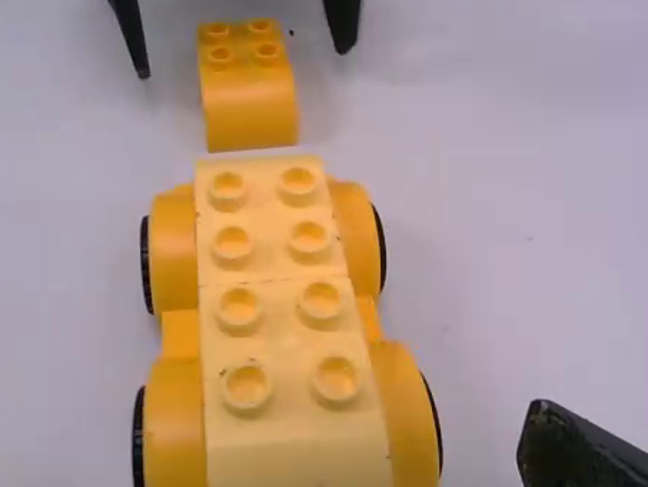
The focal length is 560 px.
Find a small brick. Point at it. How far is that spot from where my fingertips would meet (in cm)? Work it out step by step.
Where the fingertips would meet: pixel (249, 436), depth ≈ 9.5 cm
Small brick: pixel (246, 88), depth ≈ 18.8 cm
Forward = object depth − fingertip depth = 18.8 − 9.5 = 9.3 cm
Right of the fingertips ≈ 0.0 cm
Down from the fingertips ≈ -8.2 cm
Total distance = √(forward² + right² + down²) = √(9.3² + 0.0² + (-8.2)²) = 12.4 cm
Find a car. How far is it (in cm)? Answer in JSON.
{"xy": [286, 368], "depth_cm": 10.4}
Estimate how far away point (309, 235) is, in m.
0.12
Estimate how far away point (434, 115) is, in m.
0.21
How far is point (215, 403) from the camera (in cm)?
10.1
